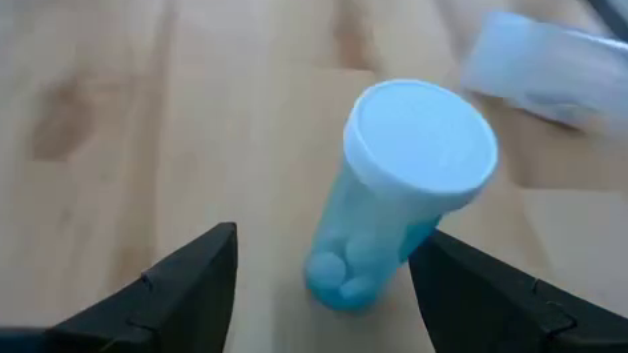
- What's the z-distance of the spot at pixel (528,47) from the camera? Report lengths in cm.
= 16.5
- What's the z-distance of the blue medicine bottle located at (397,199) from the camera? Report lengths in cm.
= 7.5
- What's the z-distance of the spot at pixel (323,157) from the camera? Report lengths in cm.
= 15.2
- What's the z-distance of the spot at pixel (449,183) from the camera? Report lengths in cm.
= 7.3
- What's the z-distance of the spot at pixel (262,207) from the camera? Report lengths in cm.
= 13.6
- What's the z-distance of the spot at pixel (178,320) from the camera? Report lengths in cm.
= 6.2
